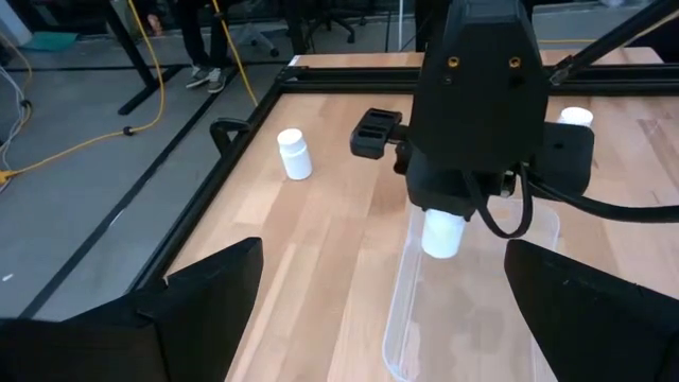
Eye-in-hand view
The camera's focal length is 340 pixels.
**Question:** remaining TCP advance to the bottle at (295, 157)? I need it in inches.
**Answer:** Something like 15.7 in.

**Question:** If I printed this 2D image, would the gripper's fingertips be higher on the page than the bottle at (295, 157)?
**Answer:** No.

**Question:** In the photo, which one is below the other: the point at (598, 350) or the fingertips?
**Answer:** The point at (598, 350) appears below the fingertips in the photo.

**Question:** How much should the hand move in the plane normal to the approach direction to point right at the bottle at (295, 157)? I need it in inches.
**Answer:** It's 3.2 in to the left and 2.6 in down.

